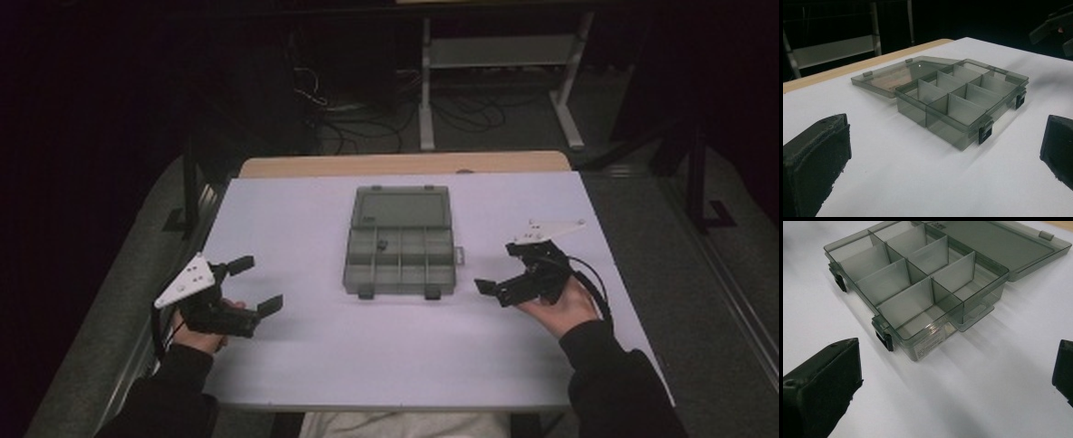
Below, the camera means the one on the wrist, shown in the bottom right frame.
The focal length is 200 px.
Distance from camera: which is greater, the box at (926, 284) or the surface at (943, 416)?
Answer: From the camera's viewpoint, the farther of the box at (926, 284) and the surface at (943, 416) is the box at (926, 284).
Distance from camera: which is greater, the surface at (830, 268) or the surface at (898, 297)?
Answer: From the camera's viewpoint, the farther of the surface at (830, 268) and the surface at (898, 297) is the surface at (830, 268).
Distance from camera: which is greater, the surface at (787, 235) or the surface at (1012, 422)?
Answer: From the camera's viewpoint, the farther of the surface at (787, 235) and the surface at (1012, 422) is the surface at (787, 235).
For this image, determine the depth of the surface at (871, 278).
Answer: The depth of the surface at (871, 278) is 21.4 cm.
